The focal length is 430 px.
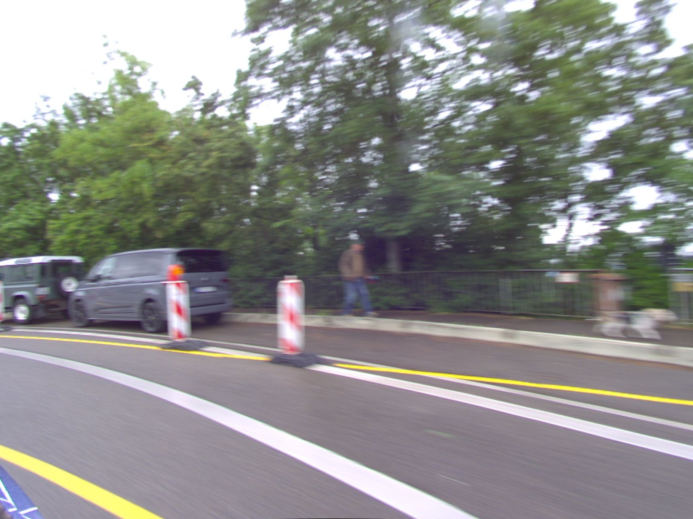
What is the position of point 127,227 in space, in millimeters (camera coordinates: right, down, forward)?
(-7726, -1106, 15033)

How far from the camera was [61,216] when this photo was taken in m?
18.0

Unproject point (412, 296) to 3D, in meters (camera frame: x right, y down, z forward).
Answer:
(1.77, 0.97, 11.69)

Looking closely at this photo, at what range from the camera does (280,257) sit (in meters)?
14.4

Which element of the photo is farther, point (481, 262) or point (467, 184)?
point (481, 262)

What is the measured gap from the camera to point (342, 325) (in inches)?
359

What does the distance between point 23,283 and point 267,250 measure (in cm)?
729

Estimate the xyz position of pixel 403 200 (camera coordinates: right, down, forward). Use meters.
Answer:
(1.44, -1.45, 10.99)

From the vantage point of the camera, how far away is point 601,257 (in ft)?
30.7

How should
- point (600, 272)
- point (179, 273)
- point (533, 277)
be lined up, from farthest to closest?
point (533, 277) > point (600, 272) > point (179, 273)

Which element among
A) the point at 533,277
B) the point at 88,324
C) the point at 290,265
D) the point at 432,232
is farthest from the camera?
the point at 290,265

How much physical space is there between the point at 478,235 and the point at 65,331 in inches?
421

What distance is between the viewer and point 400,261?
477 inches

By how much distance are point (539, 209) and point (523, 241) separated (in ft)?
3.41

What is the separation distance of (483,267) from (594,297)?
2.28 metres

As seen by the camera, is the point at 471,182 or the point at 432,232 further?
the point at 432,232

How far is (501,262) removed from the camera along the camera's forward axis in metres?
9.80

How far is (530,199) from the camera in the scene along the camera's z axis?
9502mm

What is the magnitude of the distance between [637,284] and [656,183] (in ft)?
10.4

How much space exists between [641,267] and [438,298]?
13.8ft

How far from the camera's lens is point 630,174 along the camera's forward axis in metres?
9.84

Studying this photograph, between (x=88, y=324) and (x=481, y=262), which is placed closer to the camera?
(x=481, y=262)

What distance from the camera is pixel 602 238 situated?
10904 mm
